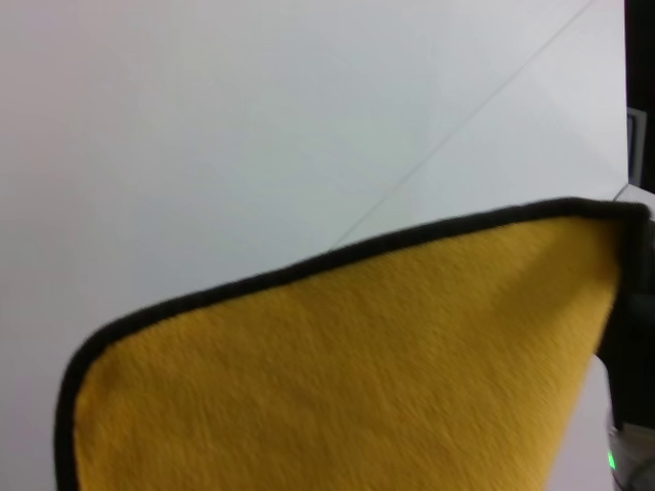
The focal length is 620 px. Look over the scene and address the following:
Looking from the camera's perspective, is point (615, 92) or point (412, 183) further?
point (615, 92)

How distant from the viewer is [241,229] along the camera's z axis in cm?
57.1

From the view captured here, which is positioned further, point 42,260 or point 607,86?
point 607,86

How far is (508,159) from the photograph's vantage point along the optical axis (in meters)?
0.851

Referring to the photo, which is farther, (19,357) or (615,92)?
(615,92)

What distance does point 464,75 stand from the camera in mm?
725

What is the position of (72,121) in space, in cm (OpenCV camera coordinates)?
(-17.3, -8.9, 43.7)

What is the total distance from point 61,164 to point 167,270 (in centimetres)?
12.7

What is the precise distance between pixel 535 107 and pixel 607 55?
191mm

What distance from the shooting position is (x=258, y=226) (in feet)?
1.917

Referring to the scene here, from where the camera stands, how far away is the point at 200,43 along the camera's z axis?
1.595ft

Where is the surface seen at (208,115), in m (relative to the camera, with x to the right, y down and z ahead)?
(-0.092, -0.109, 0.511)

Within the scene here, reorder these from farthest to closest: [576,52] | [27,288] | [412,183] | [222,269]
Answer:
[576,52], [412,183], [222,269], [27,288]

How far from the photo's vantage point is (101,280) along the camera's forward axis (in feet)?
1.599

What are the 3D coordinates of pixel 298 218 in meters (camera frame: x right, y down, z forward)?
(-0.022, -0.030, 0.617)

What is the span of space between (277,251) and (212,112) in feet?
0.520

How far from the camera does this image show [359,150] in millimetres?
647

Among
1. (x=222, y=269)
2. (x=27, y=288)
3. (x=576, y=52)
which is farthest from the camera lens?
(x=576, y=52)

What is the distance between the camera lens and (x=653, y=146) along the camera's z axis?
3.053m

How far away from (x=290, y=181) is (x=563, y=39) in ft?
1.592

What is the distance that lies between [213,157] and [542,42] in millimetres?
511

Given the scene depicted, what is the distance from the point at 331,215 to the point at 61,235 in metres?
0.278

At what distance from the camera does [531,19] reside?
77.9 cm
